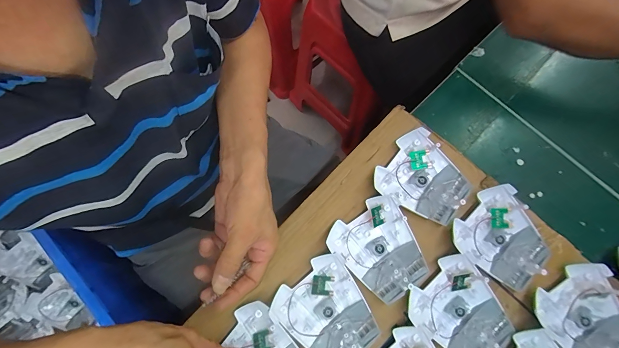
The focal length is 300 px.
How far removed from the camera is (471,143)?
41.2 cm

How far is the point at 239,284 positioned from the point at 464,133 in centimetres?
35.5

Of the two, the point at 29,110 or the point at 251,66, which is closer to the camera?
the point at 29,110

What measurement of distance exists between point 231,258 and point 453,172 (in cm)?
28.8

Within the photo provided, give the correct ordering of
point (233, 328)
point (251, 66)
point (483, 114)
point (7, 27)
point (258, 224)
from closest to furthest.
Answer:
point (7, 27) < point (258, 224) < point (233, 328) < point (251, 66) < point (483, 114)

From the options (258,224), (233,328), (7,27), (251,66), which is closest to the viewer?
(7,27)

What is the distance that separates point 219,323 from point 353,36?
0.617m

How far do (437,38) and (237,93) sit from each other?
407 millimetres

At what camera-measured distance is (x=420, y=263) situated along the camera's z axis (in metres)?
0.352

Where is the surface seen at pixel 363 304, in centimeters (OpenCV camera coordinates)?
(6.3, 14.9, 34.1)

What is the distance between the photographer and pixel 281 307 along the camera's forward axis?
341mm

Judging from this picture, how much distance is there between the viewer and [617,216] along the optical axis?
387 mm

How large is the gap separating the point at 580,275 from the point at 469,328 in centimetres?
14.7

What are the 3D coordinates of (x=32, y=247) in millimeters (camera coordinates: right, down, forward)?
(-447, 119, 480)

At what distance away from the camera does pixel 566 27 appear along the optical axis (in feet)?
1.072

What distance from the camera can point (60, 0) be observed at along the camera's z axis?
6.93 inches

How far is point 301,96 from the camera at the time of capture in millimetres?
1077

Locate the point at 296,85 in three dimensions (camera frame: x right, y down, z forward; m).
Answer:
(-0.048, -0.320, 1.073)

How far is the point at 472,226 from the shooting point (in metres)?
0.358

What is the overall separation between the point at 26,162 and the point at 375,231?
1.136ft

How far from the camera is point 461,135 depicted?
1.363 ft

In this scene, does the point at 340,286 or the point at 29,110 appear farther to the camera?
the point at 340,286

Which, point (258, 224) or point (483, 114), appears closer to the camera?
point (258, 224)
